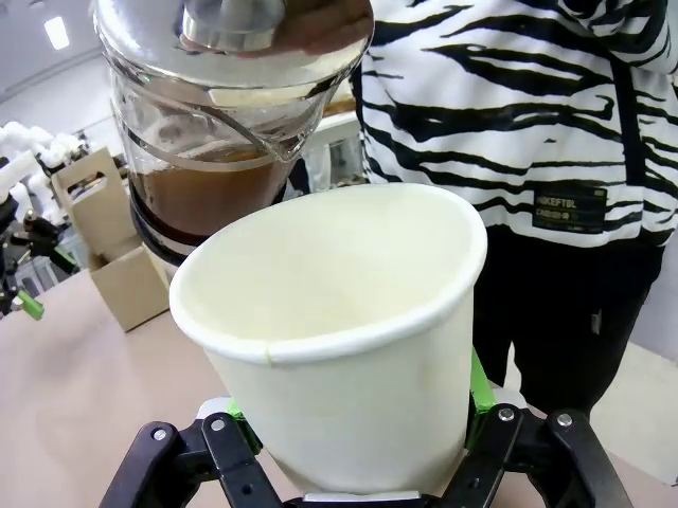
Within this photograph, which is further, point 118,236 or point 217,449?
point 118,236

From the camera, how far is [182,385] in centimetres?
33.7

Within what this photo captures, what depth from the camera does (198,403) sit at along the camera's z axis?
31.1 cm

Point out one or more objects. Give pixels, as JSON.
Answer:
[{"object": "dark brown drink", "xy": [202, 196]}, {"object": "jug", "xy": [229, 118]}, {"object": "cup", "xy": [339, 329]}]

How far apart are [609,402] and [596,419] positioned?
0.088 metres

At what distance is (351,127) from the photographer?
5.458ft

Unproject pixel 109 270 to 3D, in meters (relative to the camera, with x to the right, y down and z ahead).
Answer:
(-0.279, 0.010, 0.413)

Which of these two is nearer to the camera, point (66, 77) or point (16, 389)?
point (16, 389)

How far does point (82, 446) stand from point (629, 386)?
1521 millimetres

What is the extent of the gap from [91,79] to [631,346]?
6834mm

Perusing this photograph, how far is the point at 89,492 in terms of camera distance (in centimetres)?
23.1

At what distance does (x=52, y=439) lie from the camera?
11.38 inches

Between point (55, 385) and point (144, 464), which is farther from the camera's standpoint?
point (55, 385)

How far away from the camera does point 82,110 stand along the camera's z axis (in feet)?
15.339

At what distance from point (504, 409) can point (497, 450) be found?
0.017 m

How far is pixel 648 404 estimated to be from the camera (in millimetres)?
949

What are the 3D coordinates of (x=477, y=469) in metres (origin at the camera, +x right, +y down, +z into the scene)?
(0.032, 0.048, 0.077)

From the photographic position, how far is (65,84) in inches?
171.71
